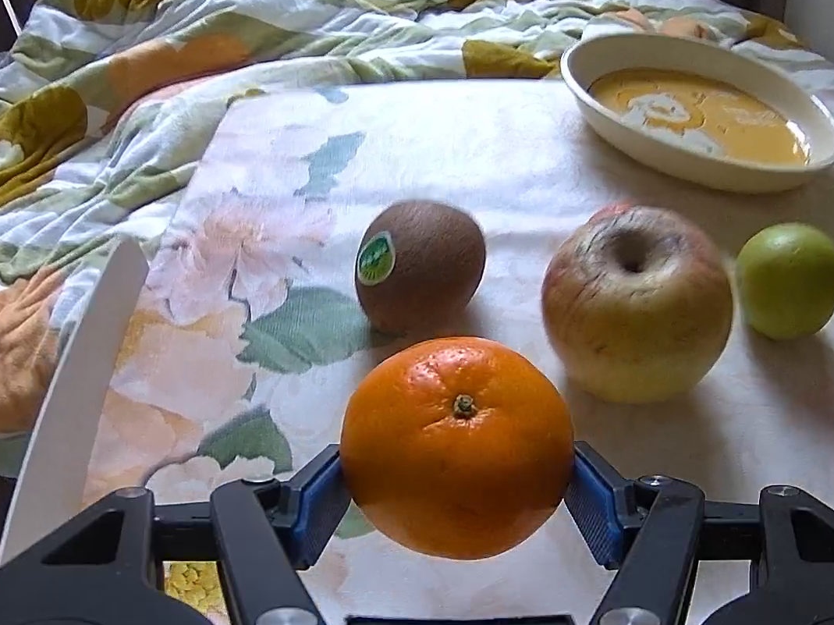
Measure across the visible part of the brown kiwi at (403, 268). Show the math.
Real span ≈ 5.1 cm
Endpoints: (354, 264), (483, 276)
Apparent span = √((483 - 354)² + (276 - 264)²) = 130 px
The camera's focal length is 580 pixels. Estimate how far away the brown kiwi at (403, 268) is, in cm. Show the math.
Distance from the camera = focal length · real span / apparent span = 580 · 5.1 / 130 = 22.8 cm
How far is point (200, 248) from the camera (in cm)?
27.2
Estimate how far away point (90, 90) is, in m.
0.709
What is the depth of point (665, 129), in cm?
34.3
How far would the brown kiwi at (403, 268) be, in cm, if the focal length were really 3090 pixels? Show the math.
Distance from the camera = focal length · real span / apparent span = 3090 · 5.1 / 130 = 121.2 cm
